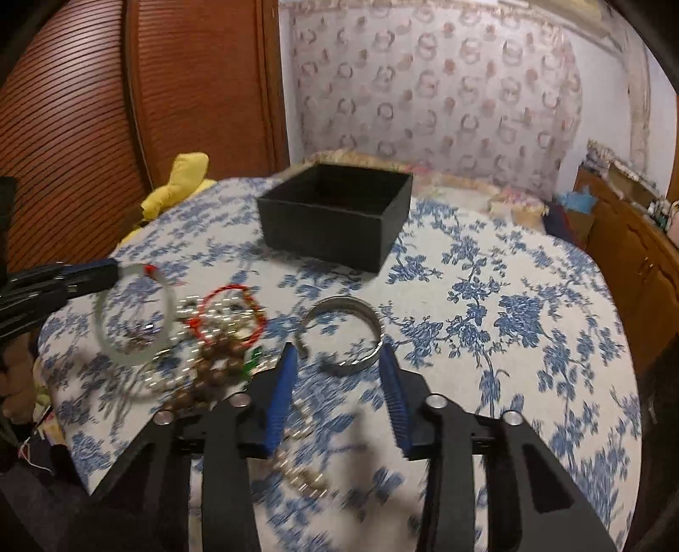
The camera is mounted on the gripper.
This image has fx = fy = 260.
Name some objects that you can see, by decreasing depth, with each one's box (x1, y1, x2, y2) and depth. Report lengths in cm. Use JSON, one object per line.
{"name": "yellow plush toy", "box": [141, 152, 209, 222], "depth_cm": 57.1}
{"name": "silver cuff bracelet", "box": [295, 296, 385, 376], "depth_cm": 20.4}
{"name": "black box", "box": [258, 164, 413, 273], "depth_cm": 20.3}
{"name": "white pearl necklace", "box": [143, 293, 256, 392], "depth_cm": 20.2}
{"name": "red string bracelet", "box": [188, 284, 267, 348], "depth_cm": 18.2}
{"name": "white pearl necklace", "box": [273, 398, 328, 499], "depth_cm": 11.1}

